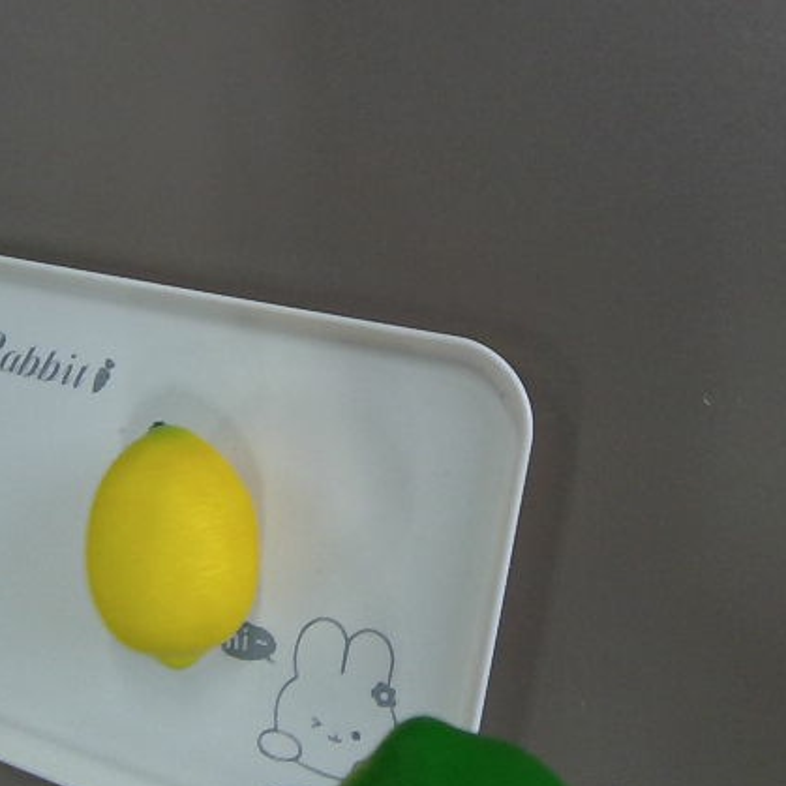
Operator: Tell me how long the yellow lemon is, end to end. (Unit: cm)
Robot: 9.4 cm.
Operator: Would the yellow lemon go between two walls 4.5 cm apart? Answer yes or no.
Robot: No.
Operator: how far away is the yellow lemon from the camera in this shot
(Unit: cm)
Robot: 32.4 cm.
